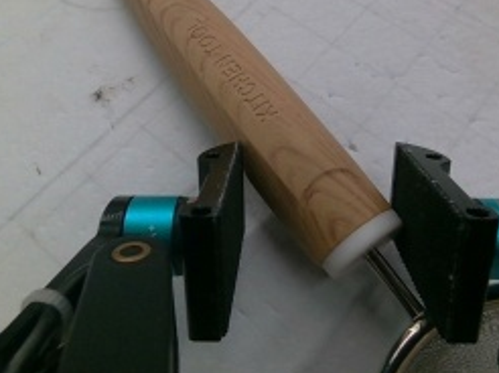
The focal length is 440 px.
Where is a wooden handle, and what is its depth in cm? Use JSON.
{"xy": [321, 195], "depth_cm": 9.0}
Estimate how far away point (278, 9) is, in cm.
14.5
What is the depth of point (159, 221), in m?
0.076
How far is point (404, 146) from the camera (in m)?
0.091
